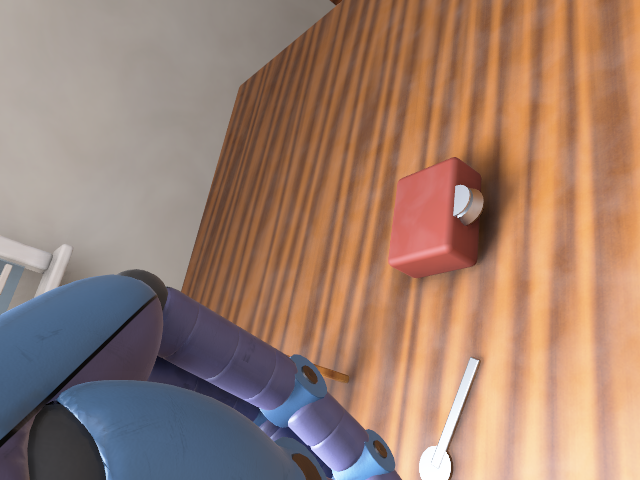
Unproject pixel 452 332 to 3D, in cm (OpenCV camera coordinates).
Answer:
(13.8, 9.6, 56.1)

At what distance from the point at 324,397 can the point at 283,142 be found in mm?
938

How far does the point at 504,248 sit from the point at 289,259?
40.2 cm

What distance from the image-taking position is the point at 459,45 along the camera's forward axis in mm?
741

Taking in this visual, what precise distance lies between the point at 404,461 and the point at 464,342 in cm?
13.5

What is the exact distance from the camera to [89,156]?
1669 millimetres

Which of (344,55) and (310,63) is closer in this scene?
(344,55)

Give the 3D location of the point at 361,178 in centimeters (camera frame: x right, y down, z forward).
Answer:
(6.2, -9.2, 80.2)

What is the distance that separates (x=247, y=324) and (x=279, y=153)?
353mm

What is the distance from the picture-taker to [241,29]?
2.180m

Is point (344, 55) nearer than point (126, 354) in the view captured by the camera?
No

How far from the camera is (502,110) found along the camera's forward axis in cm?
62.9

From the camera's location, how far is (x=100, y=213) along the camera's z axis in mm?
1652

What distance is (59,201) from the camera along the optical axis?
1.583m

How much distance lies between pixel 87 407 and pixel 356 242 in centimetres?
67.5

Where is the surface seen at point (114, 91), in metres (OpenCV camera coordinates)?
(-0.675, -0.488, 1.770)

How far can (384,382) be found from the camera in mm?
608

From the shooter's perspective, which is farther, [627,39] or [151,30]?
[151,30]

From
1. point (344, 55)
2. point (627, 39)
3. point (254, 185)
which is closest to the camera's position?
point (627, 39)

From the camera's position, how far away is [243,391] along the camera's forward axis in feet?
0.489

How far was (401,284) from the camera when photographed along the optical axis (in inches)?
25.51

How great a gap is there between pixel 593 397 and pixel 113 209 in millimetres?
1536

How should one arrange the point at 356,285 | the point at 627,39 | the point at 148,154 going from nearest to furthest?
the point at 627,39
the point at 356,285
the point at 148,154
